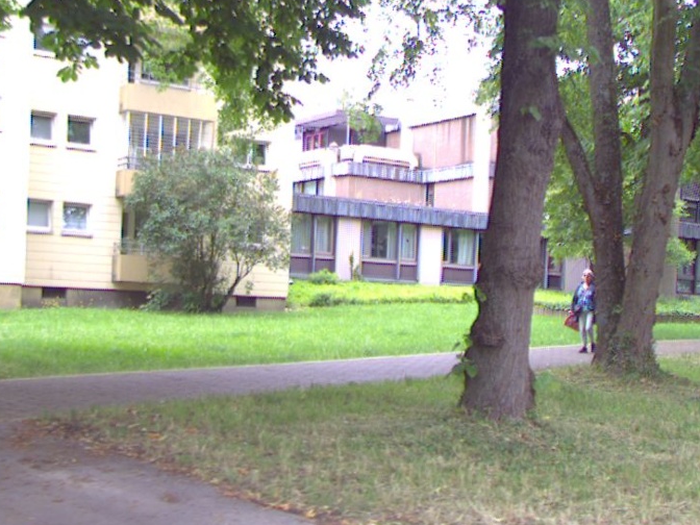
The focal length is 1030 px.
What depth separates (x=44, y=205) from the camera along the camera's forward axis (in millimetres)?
31300

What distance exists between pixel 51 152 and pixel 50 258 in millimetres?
3111

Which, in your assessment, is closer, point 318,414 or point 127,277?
point 318,414

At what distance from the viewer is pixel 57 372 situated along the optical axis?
13.4 metres

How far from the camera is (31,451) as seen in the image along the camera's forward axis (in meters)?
7.76

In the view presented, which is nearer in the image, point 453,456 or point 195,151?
point 453,456

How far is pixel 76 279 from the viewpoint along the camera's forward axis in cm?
3140

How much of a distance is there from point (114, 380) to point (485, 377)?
512 cm

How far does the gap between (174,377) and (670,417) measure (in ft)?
19.7

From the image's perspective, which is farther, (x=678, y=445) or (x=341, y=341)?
(x=341, y=341)

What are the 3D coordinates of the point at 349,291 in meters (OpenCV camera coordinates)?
(-0.05, 1.04, 38.36)

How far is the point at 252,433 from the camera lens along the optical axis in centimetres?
880

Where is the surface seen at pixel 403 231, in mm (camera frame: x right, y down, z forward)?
(2277, -1285, 45223)

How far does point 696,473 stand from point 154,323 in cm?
1831

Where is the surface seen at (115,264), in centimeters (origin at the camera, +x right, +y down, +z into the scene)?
(-740, 4, 3198)

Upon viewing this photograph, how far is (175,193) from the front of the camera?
29139 millimetres

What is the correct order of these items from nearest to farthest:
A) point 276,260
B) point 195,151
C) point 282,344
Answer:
point 282,344 < point 195,151 < point 276,260

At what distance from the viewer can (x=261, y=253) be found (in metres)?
30.9

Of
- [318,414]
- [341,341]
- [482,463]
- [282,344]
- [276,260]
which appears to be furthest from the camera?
[276,260]

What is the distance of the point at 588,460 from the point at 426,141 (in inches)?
2004

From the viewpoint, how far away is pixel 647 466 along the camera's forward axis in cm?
779

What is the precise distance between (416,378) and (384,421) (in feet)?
15.4

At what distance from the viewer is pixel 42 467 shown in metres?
7.23
